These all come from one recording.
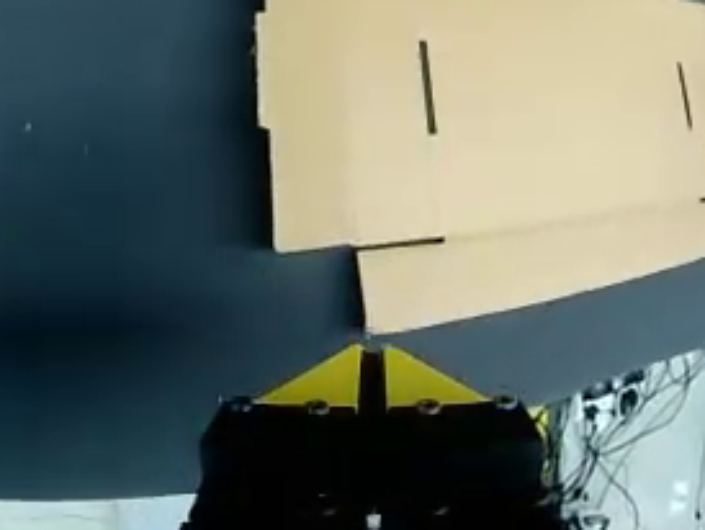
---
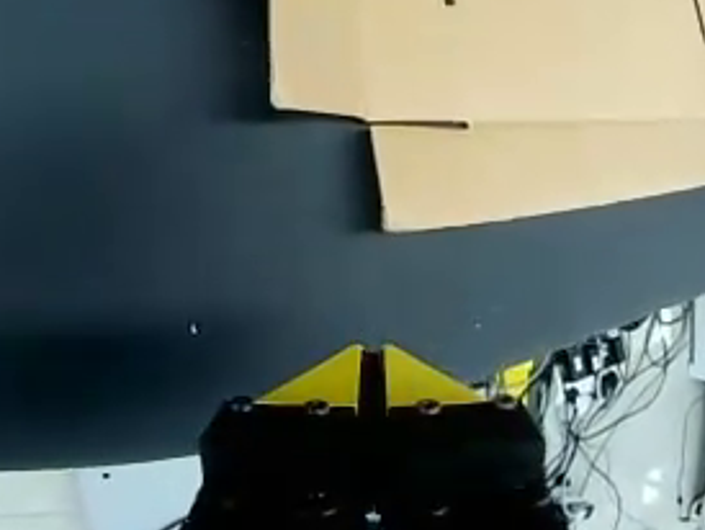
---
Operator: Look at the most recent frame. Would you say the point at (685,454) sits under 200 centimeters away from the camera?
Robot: yes
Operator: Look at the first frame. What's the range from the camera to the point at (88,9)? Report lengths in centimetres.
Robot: about 18.7 centimeters
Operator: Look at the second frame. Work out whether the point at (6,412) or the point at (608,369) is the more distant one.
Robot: the point at (608,369)
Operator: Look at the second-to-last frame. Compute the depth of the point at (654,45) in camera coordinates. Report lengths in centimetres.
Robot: about 28.2 centimeters
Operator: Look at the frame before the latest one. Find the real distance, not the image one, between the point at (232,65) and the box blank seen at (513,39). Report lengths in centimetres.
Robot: about 14.1 centimeters
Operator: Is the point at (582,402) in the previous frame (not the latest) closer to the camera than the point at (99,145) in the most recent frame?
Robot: no
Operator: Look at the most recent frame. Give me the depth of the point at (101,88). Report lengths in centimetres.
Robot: about 14.7 centimeters
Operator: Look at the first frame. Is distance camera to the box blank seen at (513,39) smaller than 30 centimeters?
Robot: yes
